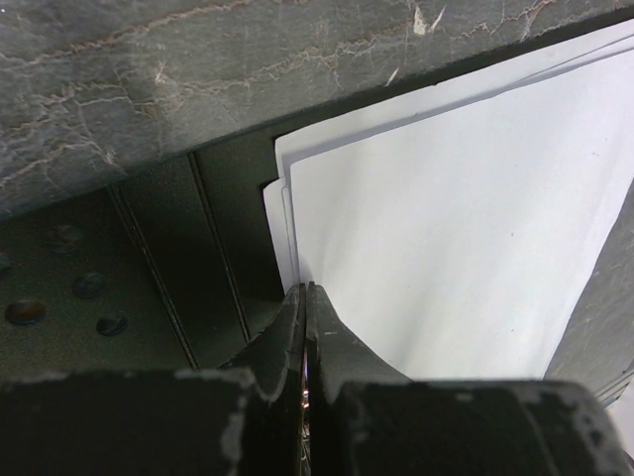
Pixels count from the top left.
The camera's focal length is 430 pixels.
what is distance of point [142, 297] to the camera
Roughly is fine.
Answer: 12cm
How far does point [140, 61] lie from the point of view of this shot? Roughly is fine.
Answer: 9cm
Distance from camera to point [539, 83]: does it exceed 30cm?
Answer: No
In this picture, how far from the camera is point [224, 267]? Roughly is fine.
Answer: 13cm
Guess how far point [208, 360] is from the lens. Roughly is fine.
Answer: 15cm
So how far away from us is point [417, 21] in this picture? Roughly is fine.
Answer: 12cm
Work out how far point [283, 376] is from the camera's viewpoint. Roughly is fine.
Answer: 7cm
